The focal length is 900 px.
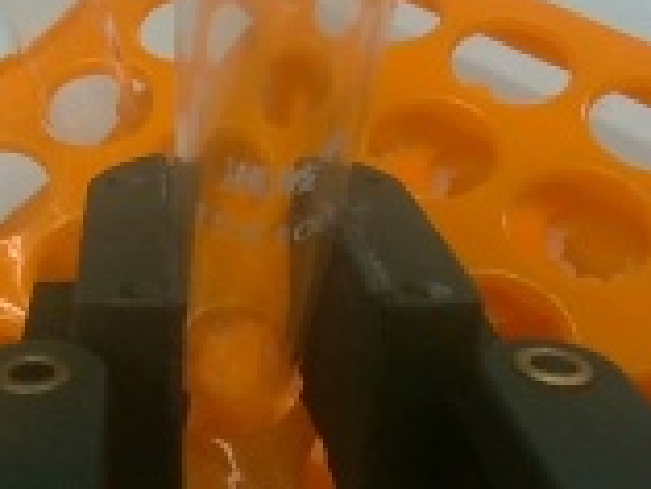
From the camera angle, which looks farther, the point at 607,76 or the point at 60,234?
the point at 607,76

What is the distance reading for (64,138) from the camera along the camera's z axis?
0.424ft

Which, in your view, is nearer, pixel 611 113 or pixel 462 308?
pixel 462 308

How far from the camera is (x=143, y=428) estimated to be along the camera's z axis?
0.253 ft

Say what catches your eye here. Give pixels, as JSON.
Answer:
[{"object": "empty glass tube", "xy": [292, 60]}]

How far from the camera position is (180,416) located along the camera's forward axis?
7.8cm

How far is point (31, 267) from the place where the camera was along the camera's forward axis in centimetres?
11.5

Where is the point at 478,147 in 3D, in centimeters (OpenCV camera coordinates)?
(2.1, -1.4, 13.3)

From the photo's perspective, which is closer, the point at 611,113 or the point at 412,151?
the point at 412,151

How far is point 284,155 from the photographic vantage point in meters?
0.076

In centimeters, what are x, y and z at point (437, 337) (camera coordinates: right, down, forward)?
(0.9, 0.8, 7.7)

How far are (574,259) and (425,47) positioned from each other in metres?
0.041

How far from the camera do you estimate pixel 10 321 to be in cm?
11.0

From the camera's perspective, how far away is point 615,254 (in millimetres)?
125

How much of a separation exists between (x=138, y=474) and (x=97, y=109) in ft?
0.224

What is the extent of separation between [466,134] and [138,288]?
70mm

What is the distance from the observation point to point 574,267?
12.7 centimetres

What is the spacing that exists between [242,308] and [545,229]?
5.5 centimetres
